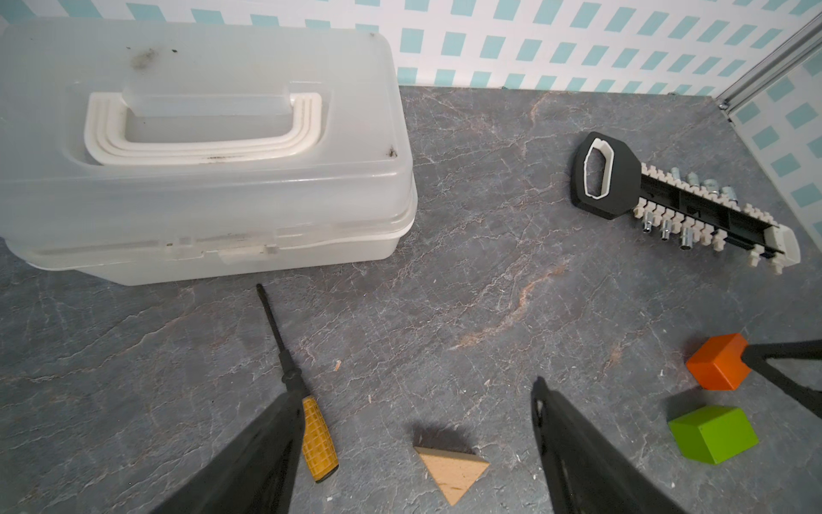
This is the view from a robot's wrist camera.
To point the jaws dead-on at the yellow-handled screwdriver near (318, 438), how much should they move horizontally and vertically in the gripper frame, in mm? left by 73 / down by 130
Checking alignment with the tan triangle near (451, 472): does the arm go left or right? right
Q: in the end effector's frame, how should the end effector translate to align with the translucent white toolbox near (200, 178), in mm? left by 123 / up by 48
Still short of the yellow-handled screwdriver near (318, 438) after the jaws advance 40 millimetres straight ahead? Yes.
